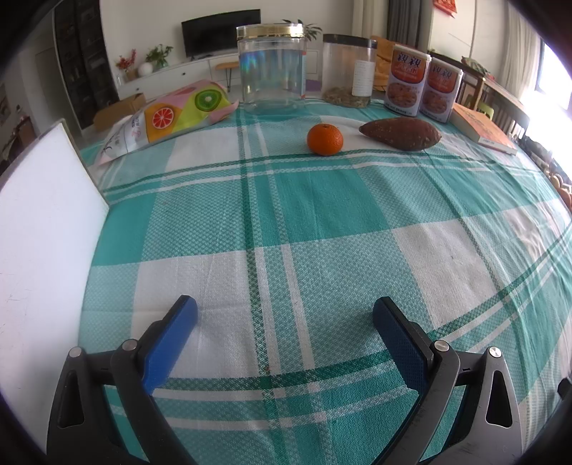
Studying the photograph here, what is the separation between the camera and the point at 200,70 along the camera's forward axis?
5.772 feet

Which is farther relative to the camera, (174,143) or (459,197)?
(174,143)

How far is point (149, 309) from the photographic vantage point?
0.109 meters

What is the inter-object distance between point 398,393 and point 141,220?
20.8cm

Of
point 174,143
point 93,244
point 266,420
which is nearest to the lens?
point 266,420

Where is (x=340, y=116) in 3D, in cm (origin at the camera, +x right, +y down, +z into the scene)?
(7.4, -15.6, 25.1)

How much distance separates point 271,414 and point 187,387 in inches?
1.70

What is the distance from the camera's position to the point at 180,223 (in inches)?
5.83

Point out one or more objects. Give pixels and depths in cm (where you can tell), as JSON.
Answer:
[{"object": "clear glossy plastic jar", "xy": [272, 72]}, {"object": "woven cloth tablecloth", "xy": [322, 222], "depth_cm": 14.7}]

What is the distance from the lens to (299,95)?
10.05 inches

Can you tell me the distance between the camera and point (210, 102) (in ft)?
0.732

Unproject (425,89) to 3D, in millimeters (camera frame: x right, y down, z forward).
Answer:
(255, -266, 269)

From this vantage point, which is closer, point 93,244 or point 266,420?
point 266,420

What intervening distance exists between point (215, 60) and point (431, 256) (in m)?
2.594

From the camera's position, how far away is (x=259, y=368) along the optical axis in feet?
0.305

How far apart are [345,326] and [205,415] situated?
0.282 ft

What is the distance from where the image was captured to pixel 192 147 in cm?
21.1

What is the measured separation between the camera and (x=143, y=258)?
13.0cm
